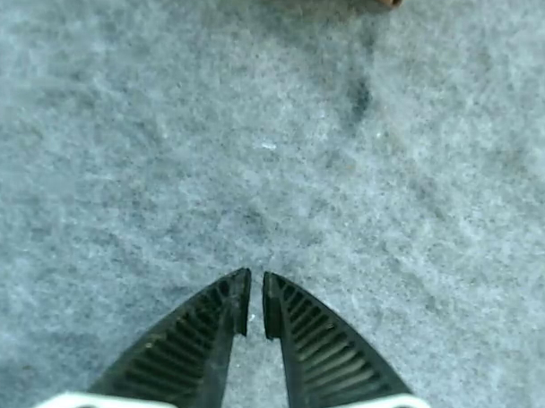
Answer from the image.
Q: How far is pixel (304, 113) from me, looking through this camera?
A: 0.14 m
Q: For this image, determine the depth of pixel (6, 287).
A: 0.12 m
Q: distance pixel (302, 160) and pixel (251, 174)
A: 0.02 m
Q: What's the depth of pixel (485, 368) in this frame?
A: 0.14 m
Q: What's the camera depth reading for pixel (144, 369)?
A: 0.08 m
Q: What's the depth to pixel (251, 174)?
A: 0.14 m
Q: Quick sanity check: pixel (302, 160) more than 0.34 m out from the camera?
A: No
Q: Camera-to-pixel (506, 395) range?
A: 0.14 m
